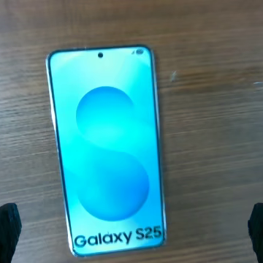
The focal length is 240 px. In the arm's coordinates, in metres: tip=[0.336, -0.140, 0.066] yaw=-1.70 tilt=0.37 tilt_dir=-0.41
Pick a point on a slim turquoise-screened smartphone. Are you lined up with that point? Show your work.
Slim turquoise-screened smartphone: pixel (105, 149)
Going straight down, the gripper lands at: (124, 168)
Offset right in the image ~ -0.013 m
Offset up in the image ~ 0.014 m
Image right, in the arm's axes = (cos(yaw), sin(yaw)) = (cos(-1.70), sin(-1.70)) = (-0.129, -0.992)
Image up, in the arm's axes = (-sin(yaw), cos(yaw)) = (0.992, -0.129)
Move = offset right * image right + offset up * image up = -0.013 * (-0.129, -0.992) + 0.014 * (0.992, -0.129) = (0.016, 0.011) m
Target = tip + move = (0.336, -0.140) + (0.016, 0.011) = (0.352, -0.129) m
Length of the move = sqrt(0.016**2 + 0.011**2) = 0.019 m
Lined up (within 0.02 m)? 0.019 < 0.02, so yes
